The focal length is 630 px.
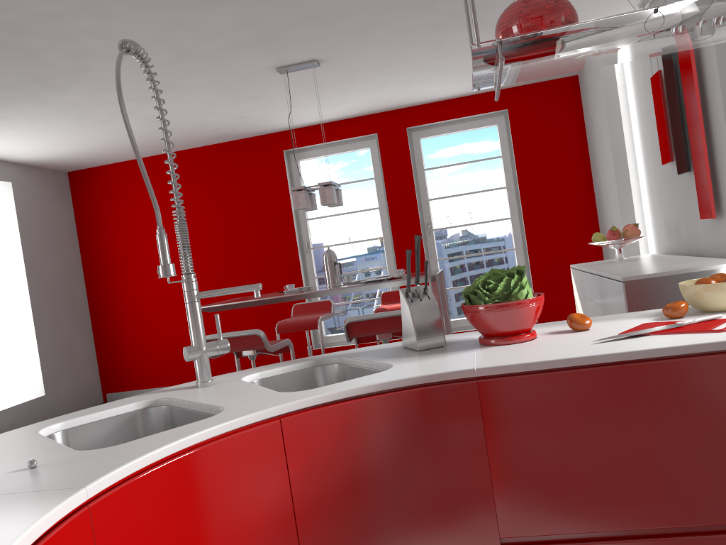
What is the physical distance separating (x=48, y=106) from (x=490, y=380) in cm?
435

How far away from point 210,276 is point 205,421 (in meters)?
5.63

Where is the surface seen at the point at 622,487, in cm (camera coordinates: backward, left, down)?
(-139, -57, 47)

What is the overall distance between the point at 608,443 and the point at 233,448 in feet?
2.67

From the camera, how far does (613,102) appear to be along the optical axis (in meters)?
5.06

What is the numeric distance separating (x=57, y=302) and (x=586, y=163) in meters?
5.51

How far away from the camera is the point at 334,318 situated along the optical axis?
6.66 metres

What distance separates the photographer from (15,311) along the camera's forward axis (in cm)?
618

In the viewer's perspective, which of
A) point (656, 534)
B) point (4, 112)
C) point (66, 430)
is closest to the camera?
point (656, 534)

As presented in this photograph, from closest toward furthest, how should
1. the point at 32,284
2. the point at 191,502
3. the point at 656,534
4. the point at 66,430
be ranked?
1. the point at 191,502
2. the point at 656,534
3. the point at 66,430
4. the point at 32,284

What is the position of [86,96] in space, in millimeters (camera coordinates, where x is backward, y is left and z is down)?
(-4503, 1983, -1257)

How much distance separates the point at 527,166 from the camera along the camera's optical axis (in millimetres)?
6112

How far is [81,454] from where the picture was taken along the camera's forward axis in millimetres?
1170

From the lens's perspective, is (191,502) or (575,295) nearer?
(191,502)

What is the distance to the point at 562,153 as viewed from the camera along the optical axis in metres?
6.05

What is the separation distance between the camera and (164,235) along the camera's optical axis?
1.61 metres

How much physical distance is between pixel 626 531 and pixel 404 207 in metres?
5.10

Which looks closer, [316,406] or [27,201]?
[316,406]

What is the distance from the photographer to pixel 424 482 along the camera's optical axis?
145 centimetres

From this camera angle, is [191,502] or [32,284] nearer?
[191,502]

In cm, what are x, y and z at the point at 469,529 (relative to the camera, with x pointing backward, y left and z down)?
(-145, -25, 59)

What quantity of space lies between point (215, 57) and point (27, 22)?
46.5 inches

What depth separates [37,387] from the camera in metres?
6.18
